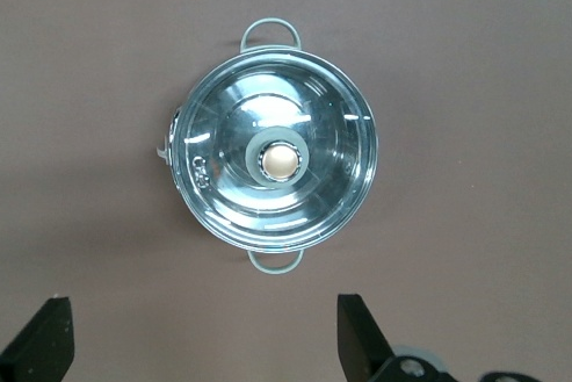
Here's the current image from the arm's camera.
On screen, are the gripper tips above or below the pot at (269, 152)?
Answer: Below.
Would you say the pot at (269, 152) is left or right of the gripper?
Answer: Right.
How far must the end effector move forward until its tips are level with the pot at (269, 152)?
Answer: 0.311 m.
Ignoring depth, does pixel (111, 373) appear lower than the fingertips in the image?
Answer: Yes.
